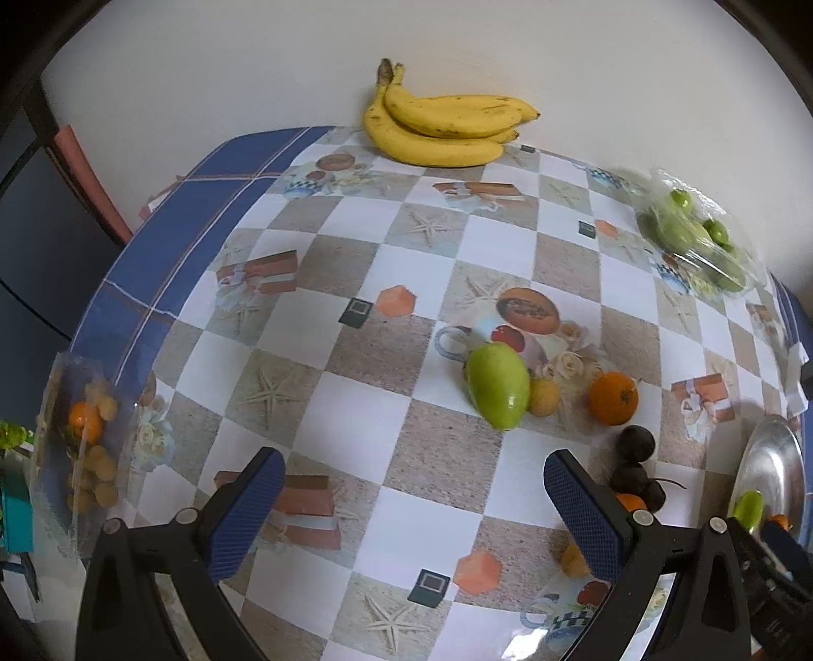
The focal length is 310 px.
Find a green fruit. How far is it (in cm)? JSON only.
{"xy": [498, 380], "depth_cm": 17.5}
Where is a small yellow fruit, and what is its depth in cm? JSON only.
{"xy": [543, 402], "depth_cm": 18.4}
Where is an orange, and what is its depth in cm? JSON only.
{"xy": [614, 393], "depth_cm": 17.1}
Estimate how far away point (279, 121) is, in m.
0.394
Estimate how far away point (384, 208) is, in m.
0.283
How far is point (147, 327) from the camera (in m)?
0.247
